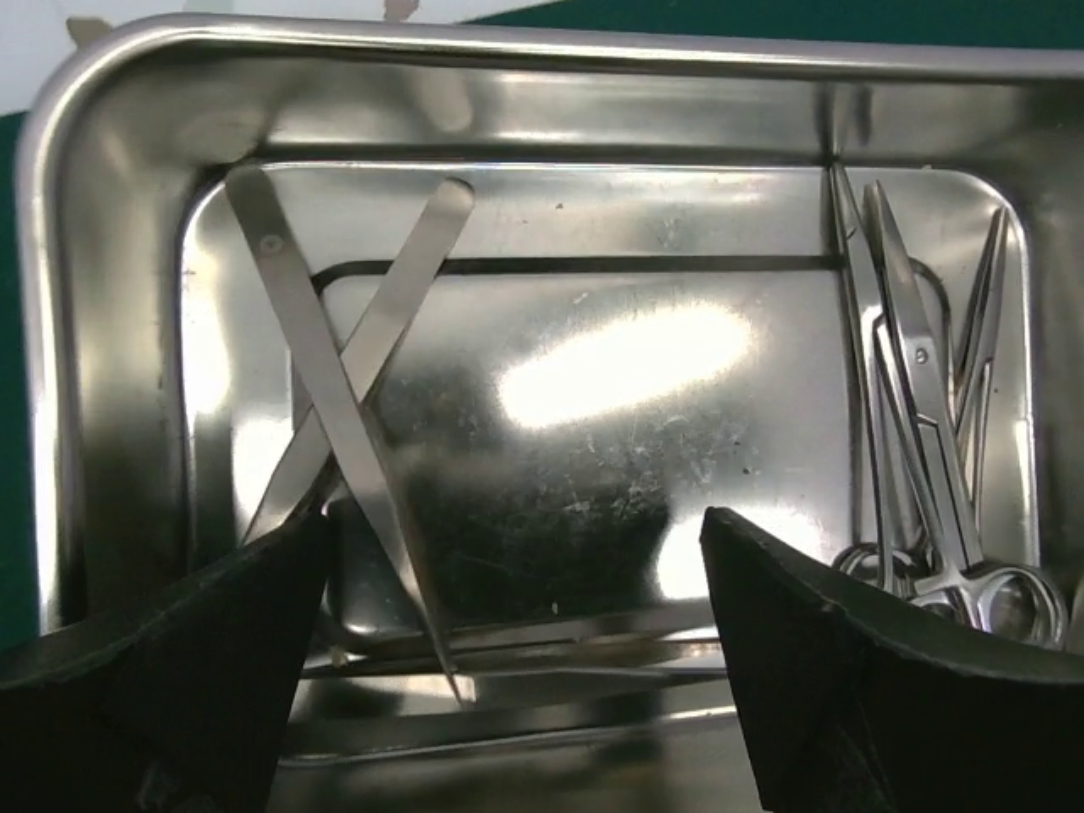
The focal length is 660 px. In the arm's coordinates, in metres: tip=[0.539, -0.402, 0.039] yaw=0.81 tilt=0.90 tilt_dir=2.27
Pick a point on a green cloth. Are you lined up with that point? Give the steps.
Green cloth: at (1052, 29)
Where the gripper would land if it went straight down: (511, 515)
Gap right in the picture: about 0.153 m
Gap up in the picture: about 0.135 m
Picture right, in the arm's axes = (cos(yaw), sin(yaw)) = (cos(0.81), sin(0.81)) = (0.689, 0.724)
Picture up, in the arm's axes = (-sin(yaw), cos(yaw)) = (-0.724, 0.689)
Move = gap right * picture right + gap up * picture up = 0.153 * (0.689, 0.724) + 0.135 * (-0.724, 0.689) = (0.008, 0.204) m
New position = tip + move = (0.539, -0.402) + (0.008, 0.204) = (0.547, -0.198) m
Length of the move = sqrt(0.008^2 + 0.204^2) = 0.204 m
Lined up (within 0.02 m)? 0.204 >= 0.02, so no
